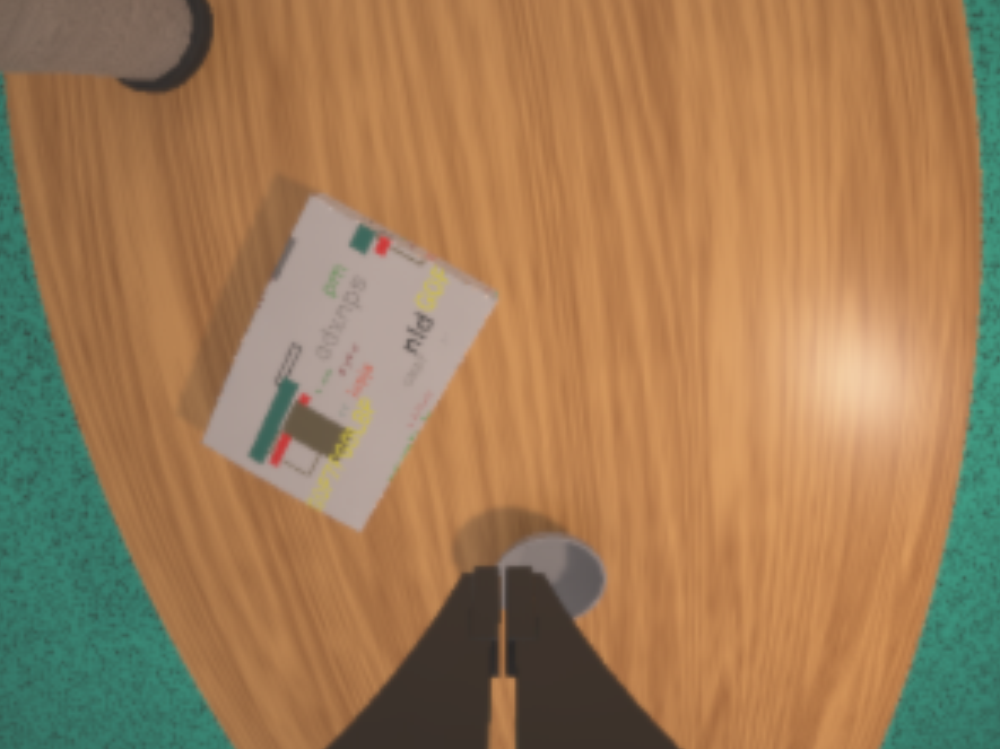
[INFO] lateral gap from the gripper to the bowl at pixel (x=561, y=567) (centimetres; count right as positive): 5
[INFO] tool tip to the box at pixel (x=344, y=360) (centimetres): 31
[INFO] the spot at pixel (x=733, y=218) in-plane gripper correction (centimetres; positive means right and up): (17, 7)
